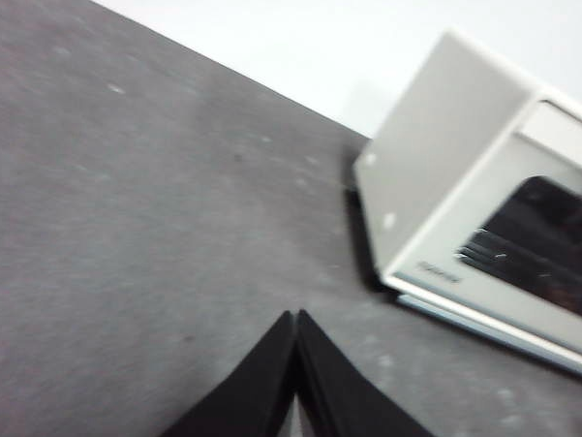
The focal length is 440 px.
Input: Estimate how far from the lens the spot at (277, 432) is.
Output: 0.091 metres
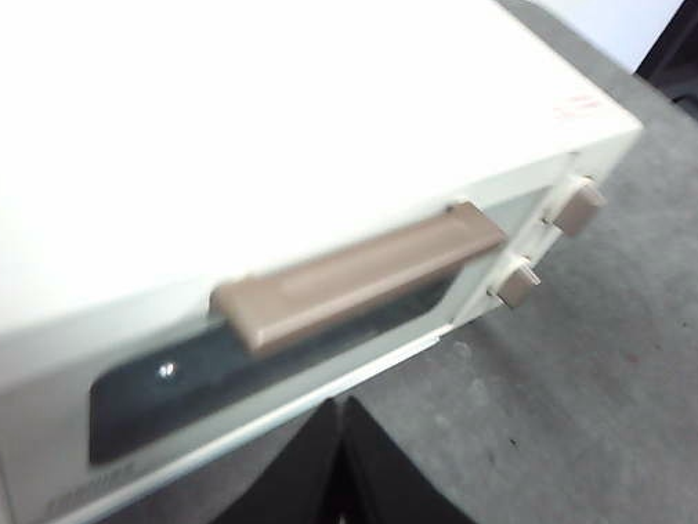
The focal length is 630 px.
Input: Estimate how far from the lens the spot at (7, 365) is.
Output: 0.185 metres
